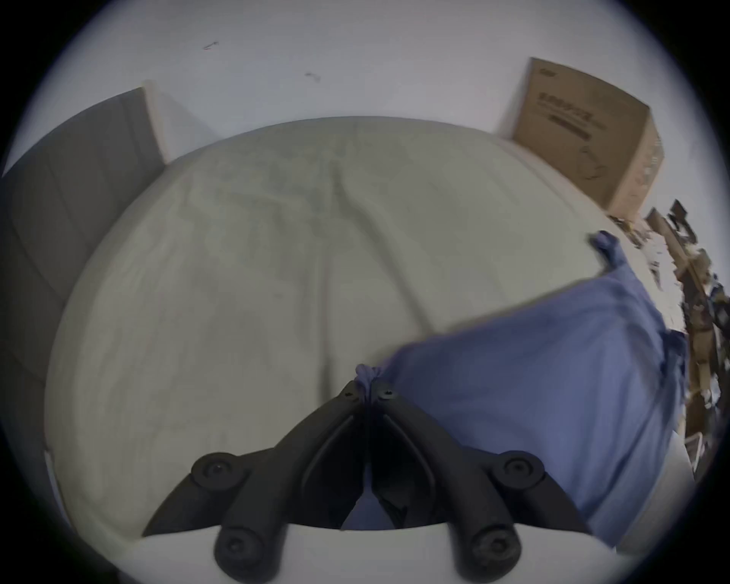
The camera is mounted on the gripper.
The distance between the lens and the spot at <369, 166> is 0.30 m.
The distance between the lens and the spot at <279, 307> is 0.15 m.
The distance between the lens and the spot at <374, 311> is 0.15 m.
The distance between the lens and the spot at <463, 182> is 0.29 m.
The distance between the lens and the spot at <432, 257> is 0.18 m.
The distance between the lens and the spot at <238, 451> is 0.09 m.
